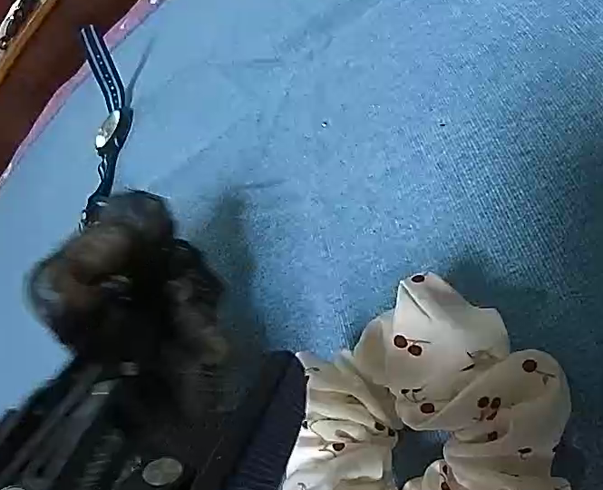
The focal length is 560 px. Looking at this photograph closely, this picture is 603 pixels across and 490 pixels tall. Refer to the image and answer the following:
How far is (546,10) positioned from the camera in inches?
7.82

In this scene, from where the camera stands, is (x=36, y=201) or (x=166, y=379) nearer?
(x=166, y=379)

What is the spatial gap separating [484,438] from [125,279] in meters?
0.157

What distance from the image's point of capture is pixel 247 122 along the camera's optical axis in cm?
31.7

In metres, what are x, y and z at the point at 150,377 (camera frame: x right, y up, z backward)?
(-0.063, -0.053, -0.218)

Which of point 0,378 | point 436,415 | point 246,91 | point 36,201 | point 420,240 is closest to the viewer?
point 436,415

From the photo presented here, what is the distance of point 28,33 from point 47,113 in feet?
0.532

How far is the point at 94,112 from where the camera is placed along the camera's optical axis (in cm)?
52.8

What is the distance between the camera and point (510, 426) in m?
0.124

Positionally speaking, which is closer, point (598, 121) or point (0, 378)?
point (598, 121)

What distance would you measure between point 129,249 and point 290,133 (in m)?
0.105

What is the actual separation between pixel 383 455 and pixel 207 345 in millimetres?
96

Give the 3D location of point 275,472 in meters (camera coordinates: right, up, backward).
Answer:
(-0.007, -0.043, -0.101)

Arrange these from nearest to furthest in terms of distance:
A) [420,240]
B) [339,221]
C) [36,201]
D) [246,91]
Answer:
[420,240]
[339,221]
[246,91]
[36,201]

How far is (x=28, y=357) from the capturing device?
43.7 cm

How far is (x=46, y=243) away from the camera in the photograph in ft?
1.603

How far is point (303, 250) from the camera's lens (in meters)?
0.243

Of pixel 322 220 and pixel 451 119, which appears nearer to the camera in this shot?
pixel 451 119

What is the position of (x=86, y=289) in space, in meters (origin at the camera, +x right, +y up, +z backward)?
(-0.091, -0.019, -0.220)

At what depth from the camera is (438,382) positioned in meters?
0.136

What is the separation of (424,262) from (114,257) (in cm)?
12.7

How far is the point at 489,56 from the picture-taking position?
211 millimetres

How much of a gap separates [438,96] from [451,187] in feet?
0.151
